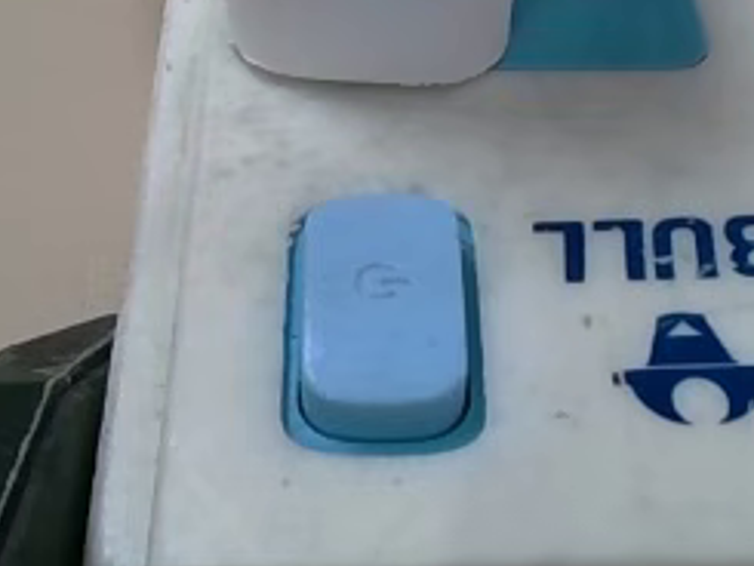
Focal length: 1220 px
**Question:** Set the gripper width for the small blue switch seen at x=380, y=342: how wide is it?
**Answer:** 1.1 centimetres

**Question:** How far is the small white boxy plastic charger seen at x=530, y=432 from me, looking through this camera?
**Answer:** 7.7 centimetres

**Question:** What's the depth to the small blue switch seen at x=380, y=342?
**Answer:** 7.7 centimetres

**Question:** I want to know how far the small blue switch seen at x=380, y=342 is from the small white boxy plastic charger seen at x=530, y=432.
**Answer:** 1.1 centimetres

